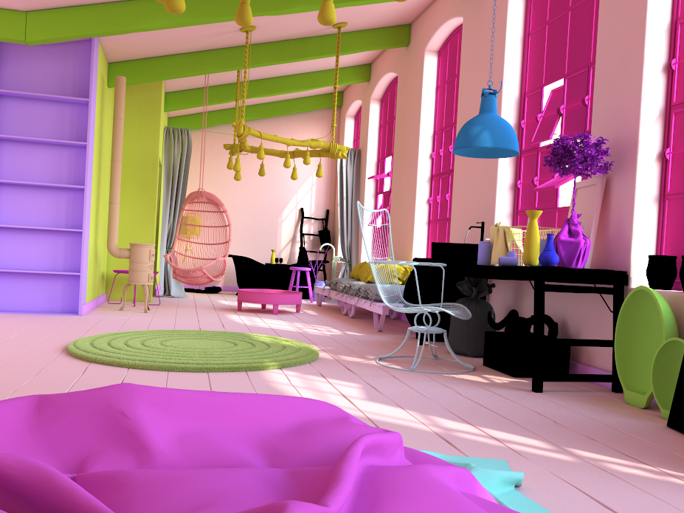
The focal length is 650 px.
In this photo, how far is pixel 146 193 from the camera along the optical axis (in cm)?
937

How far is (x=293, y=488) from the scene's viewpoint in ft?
4.03

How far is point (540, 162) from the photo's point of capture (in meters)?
6.02

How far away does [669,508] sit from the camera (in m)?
2.21

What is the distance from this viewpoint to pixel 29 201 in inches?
284

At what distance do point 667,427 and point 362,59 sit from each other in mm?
8569

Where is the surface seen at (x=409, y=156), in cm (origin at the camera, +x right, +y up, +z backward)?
(93, 136, -896)

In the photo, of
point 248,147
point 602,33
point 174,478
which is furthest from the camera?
point 248,147

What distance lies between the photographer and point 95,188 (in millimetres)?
7743

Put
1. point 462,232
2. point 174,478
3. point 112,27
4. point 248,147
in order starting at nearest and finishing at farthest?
point 174,478 < point 112,27 < point 462,232 < point 248,147

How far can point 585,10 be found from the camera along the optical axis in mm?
5475

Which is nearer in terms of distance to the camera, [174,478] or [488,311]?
[174,478]

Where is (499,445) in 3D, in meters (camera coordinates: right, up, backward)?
(0.70, -0.84, -2.90)

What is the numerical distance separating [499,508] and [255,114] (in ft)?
39.6

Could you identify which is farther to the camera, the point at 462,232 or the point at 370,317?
the point at 370,317

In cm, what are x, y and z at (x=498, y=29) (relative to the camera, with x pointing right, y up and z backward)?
(156, 226, -655)

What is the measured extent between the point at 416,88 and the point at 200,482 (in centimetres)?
833

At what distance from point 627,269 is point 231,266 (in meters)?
9.41

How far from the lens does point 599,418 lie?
3.52 meters

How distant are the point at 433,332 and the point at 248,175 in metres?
8.66

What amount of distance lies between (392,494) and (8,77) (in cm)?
745

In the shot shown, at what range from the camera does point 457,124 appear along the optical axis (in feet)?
24.3

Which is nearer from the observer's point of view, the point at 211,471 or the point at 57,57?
the point at 211,471
